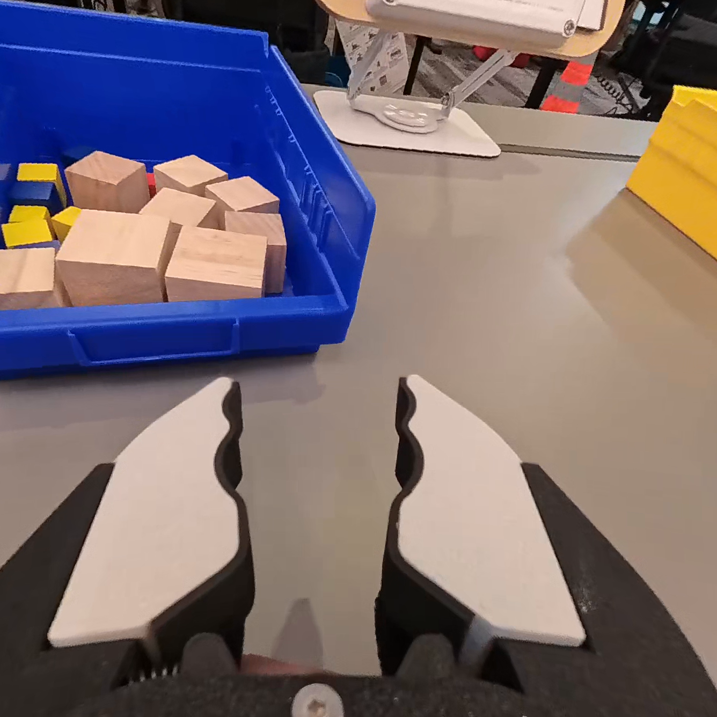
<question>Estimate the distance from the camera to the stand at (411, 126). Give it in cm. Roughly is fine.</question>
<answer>59 cm</answer>
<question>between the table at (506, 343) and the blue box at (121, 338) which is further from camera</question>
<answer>The table</answer>
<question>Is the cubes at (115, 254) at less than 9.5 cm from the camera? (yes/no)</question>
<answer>No</answer>
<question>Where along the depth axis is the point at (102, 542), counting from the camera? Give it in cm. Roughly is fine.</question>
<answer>7 cm</answer>
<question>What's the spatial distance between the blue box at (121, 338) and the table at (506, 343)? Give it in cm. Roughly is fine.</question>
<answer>26 cm</answer>
